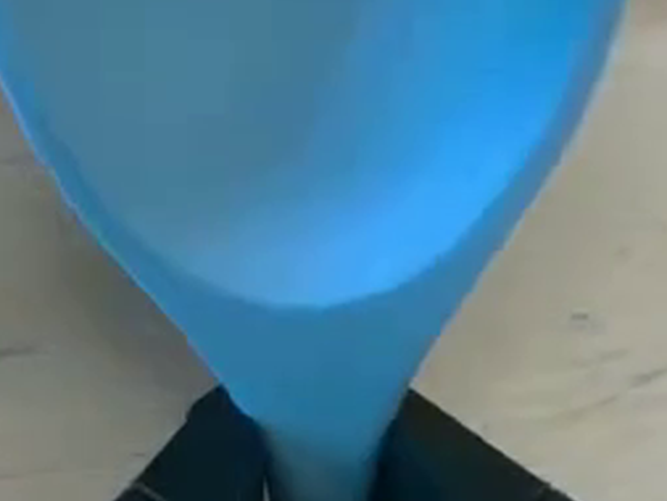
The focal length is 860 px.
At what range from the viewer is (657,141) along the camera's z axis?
4.50 inches

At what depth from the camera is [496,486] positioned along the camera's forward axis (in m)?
0.077

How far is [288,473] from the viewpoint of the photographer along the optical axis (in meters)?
0.091

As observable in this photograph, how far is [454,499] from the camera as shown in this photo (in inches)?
2.94

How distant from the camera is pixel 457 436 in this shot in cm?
9.0

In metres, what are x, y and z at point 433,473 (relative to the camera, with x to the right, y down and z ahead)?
(0.009, 0.021, 0.080)

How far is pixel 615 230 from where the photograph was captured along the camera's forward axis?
0.388 ft

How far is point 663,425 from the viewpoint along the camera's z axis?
0.435 feet

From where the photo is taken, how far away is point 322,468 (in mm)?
92

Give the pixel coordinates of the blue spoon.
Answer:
(293,38)

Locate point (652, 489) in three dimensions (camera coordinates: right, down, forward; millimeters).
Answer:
(49, 37, 137)
